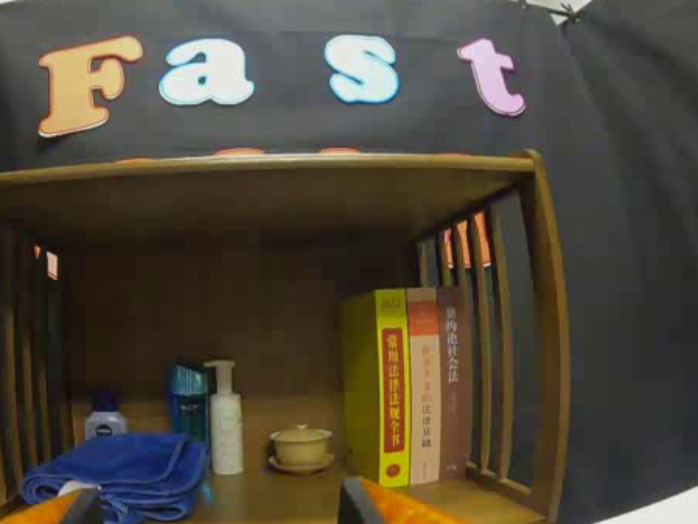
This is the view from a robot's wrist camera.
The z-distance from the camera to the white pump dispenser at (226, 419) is sixty-seven centimetres.
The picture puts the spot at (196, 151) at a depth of one hundred twenty-one centimetres.
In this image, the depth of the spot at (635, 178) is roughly one hundred forty-seven centimetres.
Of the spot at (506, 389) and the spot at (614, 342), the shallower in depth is the spot at (506, 389).
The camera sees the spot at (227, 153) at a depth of one hundred twenty-three centimetres.
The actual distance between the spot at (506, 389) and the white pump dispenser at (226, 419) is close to thirty-nine centimetres.
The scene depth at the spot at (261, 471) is sixty-seven centimetres.
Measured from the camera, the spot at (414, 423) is sixty centimetres away.
